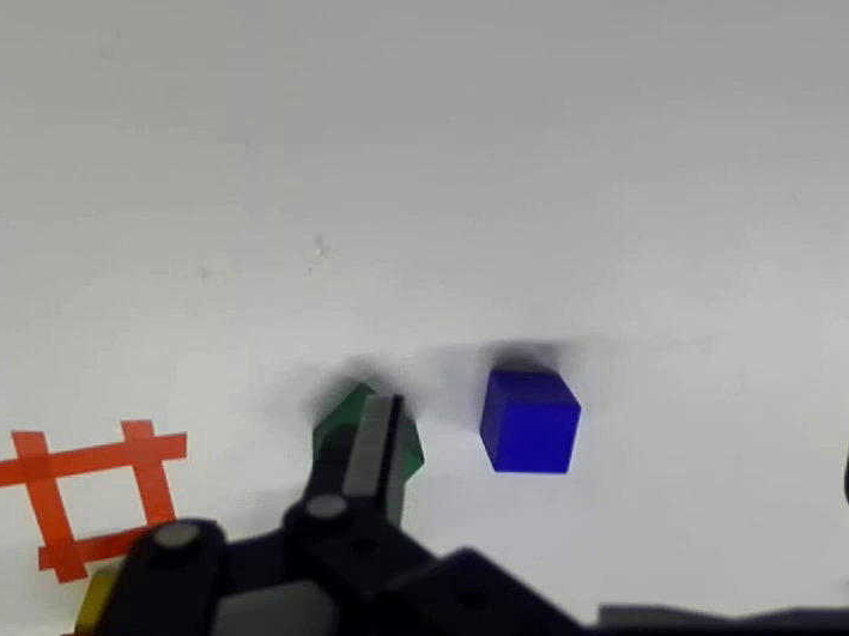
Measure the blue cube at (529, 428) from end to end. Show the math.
Actual size ≈ 6.5 cm
Edges: (528, 472), (532, 372)
Size in the image = √((532 - 528)² + (472 - 372)²) = 100 px
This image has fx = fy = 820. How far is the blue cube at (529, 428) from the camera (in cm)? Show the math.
Depth = focal length × actual size / size in the image = 820 × 6.5 / 100 = 53.3 cm
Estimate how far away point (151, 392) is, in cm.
50.5
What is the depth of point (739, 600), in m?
0.663
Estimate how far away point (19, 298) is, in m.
0.471
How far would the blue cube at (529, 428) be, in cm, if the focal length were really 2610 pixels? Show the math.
Depth = focal length × actual size / size in the image = 2610 × 6.5 / 100 = 169.7 cm
